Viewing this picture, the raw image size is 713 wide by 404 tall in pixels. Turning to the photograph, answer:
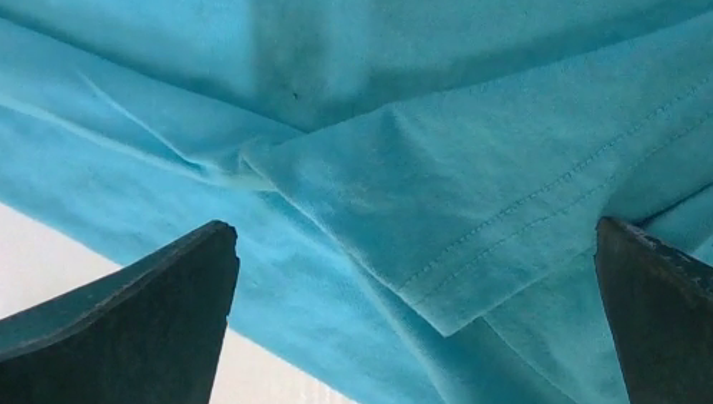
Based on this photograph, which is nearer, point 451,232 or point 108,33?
point 451,232

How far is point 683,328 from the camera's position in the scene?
0.097 m

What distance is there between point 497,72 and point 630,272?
0.193ft

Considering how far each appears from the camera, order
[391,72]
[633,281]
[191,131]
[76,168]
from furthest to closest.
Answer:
[76,168] > [191,131] > [391,72] > [633,281]

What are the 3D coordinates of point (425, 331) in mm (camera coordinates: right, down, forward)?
(21, 37, 180)

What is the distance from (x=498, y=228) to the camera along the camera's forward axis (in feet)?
0.529

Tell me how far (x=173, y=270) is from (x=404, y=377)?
0.112m

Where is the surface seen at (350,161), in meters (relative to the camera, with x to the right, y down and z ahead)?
(-0.001, -0.012, 0.173)

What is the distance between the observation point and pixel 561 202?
0.489 feet

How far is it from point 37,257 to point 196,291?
0.208 m

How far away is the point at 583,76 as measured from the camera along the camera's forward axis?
0.444 ft

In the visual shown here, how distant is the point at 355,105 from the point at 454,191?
0.038 meters

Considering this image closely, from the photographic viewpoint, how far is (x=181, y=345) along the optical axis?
119 mm

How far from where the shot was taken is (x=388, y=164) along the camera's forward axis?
0.170m

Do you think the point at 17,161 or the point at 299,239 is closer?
the point at 299,239

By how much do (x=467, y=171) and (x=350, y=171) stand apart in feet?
0.109

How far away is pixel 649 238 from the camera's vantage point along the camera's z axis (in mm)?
120

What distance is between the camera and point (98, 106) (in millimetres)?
220

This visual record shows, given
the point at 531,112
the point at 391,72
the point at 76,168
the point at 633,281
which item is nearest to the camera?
the point at 633,281

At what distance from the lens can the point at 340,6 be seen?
0.546 feet

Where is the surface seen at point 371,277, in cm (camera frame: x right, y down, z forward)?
(0.5, 2.2, 18.5)

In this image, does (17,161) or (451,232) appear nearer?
(451,232)

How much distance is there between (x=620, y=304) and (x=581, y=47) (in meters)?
0.059
